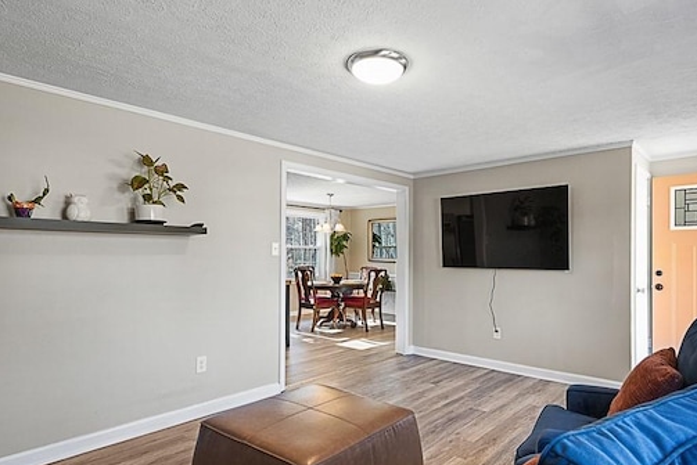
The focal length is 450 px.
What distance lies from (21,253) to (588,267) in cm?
443

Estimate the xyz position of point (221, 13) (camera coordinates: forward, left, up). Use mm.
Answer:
(1937, 532, 924)

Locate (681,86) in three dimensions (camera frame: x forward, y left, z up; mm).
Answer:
(2578, -1993, 874)

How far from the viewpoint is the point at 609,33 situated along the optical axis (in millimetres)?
1983

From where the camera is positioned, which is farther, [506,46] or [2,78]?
[2,78]

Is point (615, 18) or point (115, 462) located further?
point (115, 462)

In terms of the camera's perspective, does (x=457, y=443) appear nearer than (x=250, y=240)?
Yes

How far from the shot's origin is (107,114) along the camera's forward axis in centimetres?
308

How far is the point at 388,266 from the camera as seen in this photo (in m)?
9.18

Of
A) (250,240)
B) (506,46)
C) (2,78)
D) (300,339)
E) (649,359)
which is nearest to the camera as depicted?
(649,359)

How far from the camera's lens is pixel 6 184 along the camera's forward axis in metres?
2.67

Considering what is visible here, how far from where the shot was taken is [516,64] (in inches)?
91.9

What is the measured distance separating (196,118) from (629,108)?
3.10 meters

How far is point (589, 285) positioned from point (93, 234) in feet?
13.5

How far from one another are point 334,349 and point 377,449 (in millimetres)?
3710

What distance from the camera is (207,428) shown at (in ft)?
7.51

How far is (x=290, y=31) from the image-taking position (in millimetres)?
2057

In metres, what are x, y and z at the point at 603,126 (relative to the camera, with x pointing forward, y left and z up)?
(3.41, -2.00, 0.83)

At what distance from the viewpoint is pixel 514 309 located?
15.1 feet

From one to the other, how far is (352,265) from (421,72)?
7.59 m

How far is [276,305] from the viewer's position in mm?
4034

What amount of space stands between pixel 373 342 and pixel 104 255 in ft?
13.3

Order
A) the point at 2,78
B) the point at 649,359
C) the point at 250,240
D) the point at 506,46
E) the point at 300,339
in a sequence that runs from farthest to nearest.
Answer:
the point at 300,339 → the point at 250,240 → the point at 2,78 → the point at 506,46 → the point at 649,359
